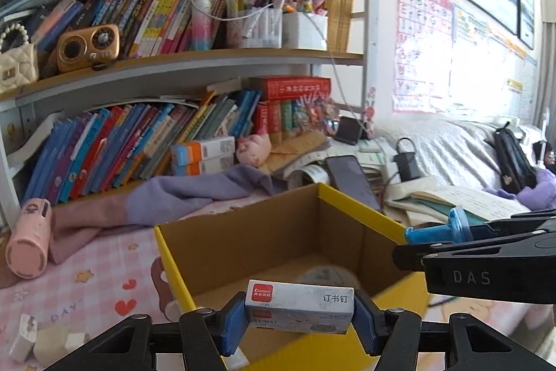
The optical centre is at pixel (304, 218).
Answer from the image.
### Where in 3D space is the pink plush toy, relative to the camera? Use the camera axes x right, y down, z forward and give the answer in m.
(-0.115, -0.175, 0.681)

